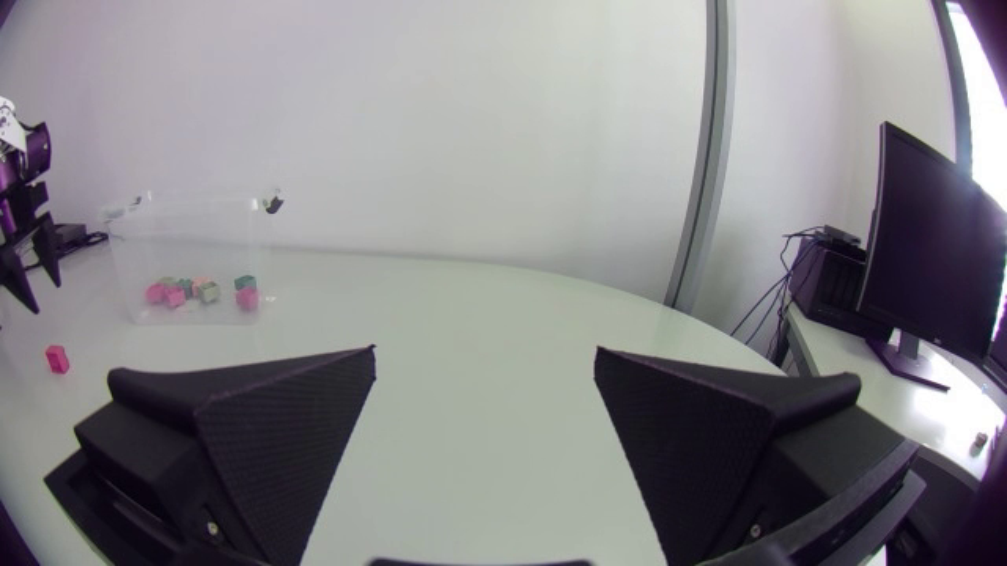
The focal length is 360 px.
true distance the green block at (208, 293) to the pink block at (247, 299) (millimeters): 62
